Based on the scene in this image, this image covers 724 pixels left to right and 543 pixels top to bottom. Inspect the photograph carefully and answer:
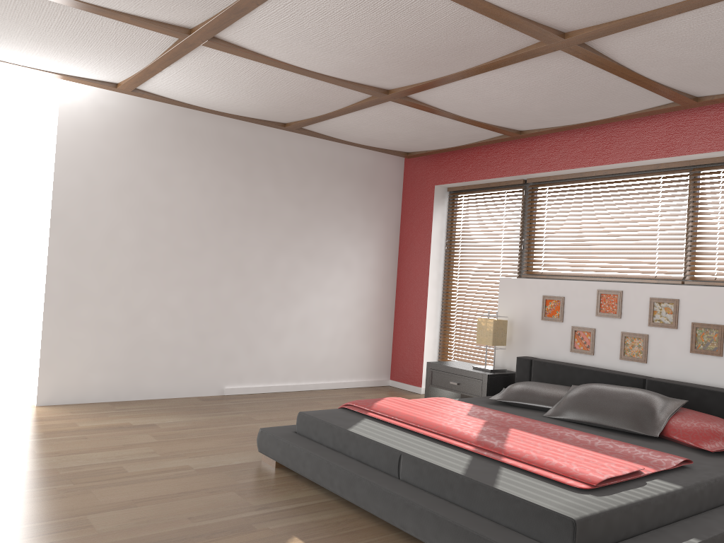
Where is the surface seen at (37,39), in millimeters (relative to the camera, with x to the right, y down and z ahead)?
(-1824, -1307, 3527)

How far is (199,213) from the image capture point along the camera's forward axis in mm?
5362

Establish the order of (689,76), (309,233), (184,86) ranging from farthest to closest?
(309,233), (184,86), (689,76)

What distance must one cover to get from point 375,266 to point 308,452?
3.47 m

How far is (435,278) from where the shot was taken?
637cm

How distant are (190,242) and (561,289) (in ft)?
10.1

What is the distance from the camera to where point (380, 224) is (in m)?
6.56

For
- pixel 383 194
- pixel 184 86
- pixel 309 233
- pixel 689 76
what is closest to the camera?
pixel 689 76

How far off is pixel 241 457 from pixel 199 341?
1.89m

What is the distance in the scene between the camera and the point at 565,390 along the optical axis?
165 inches

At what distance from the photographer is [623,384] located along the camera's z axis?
428cm

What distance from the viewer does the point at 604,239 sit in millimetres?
4985

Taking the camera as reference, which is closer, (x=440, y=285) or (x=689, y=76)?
(x=689, y=76)

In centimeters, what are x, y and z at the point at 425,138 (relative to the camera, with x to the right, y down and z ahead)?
(53, -112, 528)

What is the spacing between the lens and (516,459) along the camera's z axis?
2.80 metres

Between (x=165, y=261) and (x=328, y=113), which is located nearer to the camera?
(x=328, y=113)

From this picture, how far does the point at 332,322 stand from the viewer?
6.22m

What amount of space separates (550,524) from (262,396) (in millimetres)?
3700

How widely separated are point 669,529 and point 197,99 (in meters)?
3.97

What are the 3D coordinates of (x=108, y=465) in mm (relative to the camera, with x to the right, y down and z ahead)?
(-1366, 1046, 3380)

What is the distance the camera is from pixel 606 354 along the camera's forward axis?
4593 millimetres

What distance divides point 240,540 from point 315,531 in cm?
33

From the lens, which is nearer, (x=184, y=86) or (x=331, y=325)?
(x=184, y=86)
